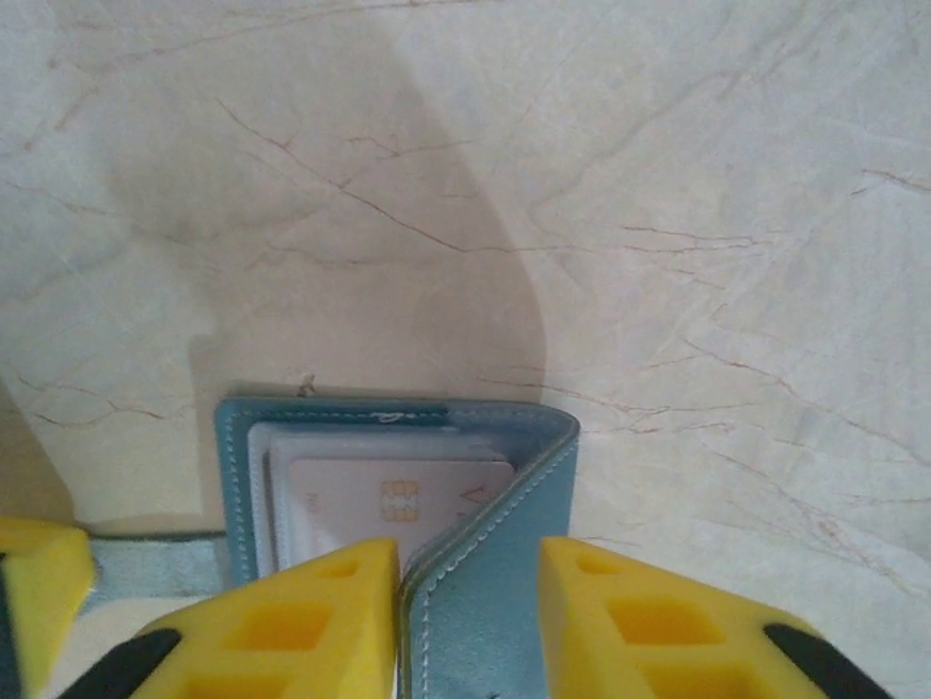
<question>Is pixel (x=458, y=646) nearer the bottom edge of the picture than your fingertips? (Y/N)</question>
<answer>Y.</answer>
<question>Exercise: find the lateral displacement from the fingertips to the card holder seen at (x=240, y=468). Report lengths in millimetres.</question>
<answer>left: 57</answer>
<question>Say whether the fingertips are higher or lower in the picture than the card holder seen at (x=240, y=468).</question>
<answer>Lower.</answer>
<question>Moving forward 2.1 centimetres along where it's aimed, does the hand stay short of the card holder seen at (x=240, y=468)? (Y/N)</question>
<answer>Y.</answer>
